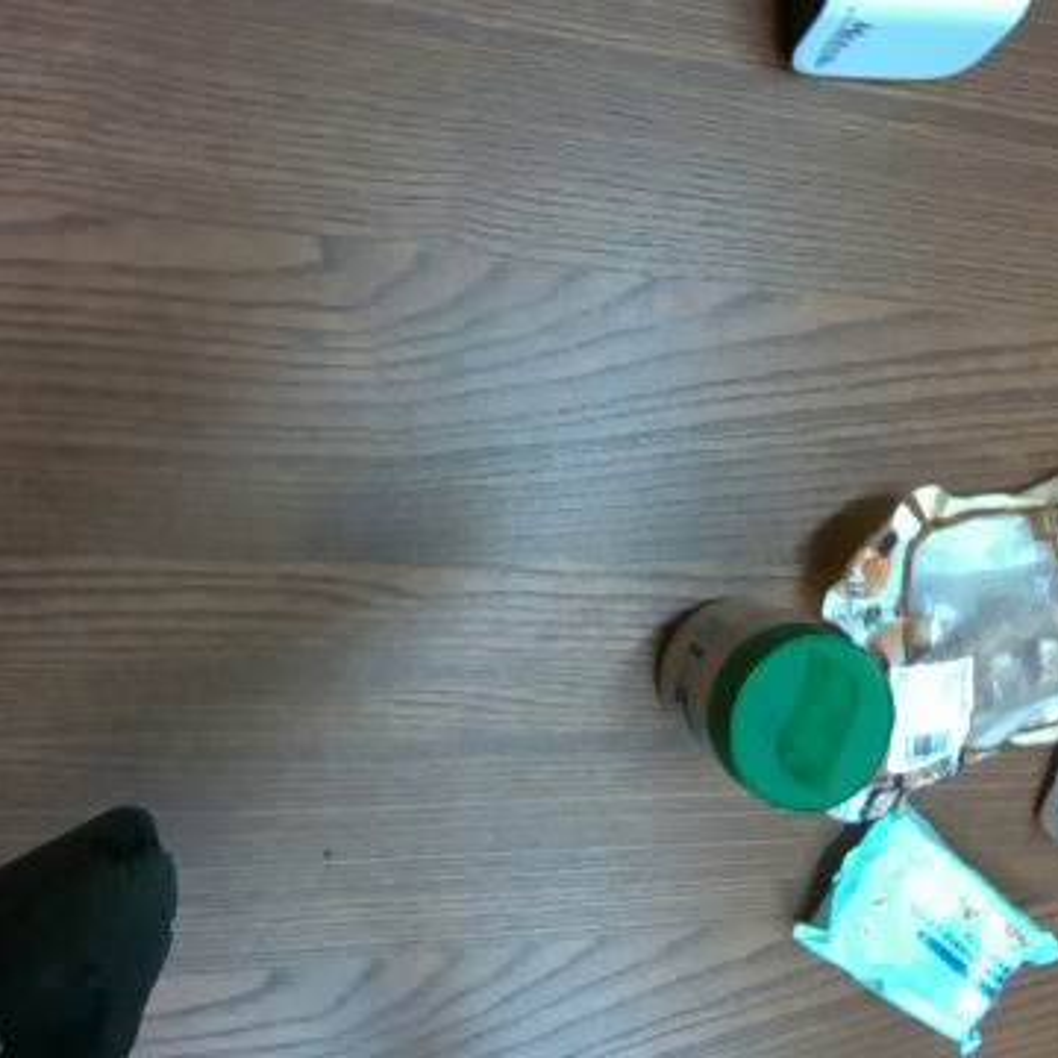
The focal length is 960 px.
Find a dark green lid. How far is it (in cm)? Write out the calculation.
Pixel: (800, 692)
Edge pixels: (761, 797), (841, 636)
Size in pixels = √((841 − 761)² + (797 − 636)²) = 180 px
Real size ≈ 6.3 cm
Depth = focal length × real size ÷ size in pixels = 960 × 6.3 ÷ 180 = 33.6 cm
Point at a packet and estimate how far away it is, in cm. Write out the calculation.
Pixel: (918, 927)
Edge pixels: (877, 990), (979, 876)
Size in pixels = √((979 − 877)² + (990 − 876)²) = 153 px
Real size ≈ 7.0 cm
Depth = focal length × real size ÷ size in pixels = 960 × 7.0 ÷ 153 = 43.9 cm
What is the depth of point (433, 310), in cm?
37.1
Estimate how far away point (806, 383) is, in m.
0.420
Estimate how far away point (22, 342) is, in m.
0.331
